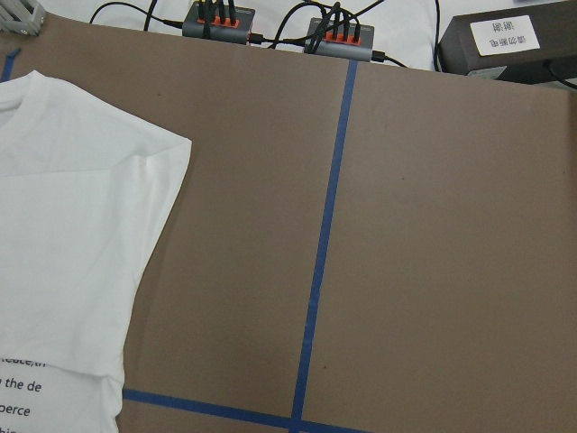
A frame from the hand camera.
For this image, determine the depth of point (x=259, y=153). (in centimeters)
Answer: 46.7 cm
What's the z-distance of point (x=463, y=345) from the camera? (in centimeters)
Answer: 41.9 cm
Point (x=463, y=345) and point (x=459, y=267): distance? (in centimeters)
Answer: 7.9 cm
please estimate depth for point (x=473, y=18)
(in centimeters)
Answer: 54.2 cm
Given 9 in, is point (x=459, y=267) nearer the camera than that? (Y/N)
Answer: N
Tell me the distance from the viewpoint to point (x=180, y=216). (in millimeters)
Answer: 452 mm
